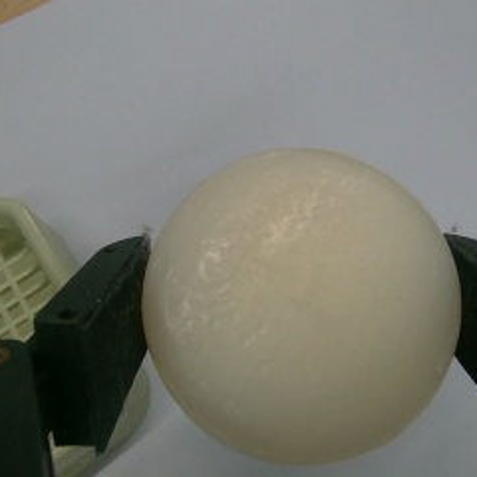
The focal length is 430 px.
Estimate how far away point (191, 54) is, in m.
0.280
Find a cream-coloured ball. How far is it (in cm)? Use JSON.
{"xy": [301, 301], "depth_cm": 7.5}
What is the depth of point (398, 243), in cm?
7.9
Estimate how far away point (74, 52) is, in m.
0.288
